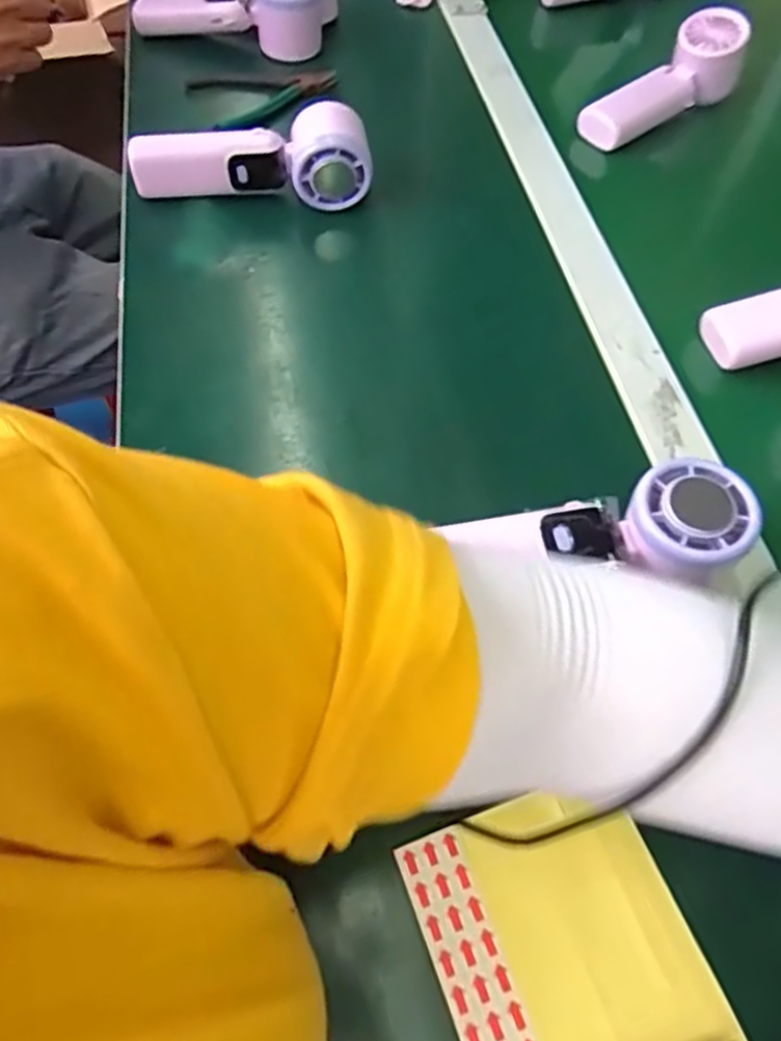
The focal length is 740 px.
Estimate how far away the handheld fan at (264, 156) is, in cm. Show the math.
Edge pixels: (136, 193), (369, 148)
True size ≈ 17.3 cm
Apparent size = √((369 − 136)² + (193 − 148)²) = 237 px
Depth = focal length × true size ÷ apparent size = 740 × 17.3 ÷ 237 = 54.0 cm
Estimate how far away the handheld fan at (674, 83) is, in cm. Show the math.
Edge pixels: (597, 149), (747, 17)
True size ≈ 17.1 cm
Apparent size = √((747 − 597)² + (149 − 17)²) = 200 px
Depth = focal length × true size ÷ apparent size = 740 × 17.1 ÷ 200 = 63.3 cm
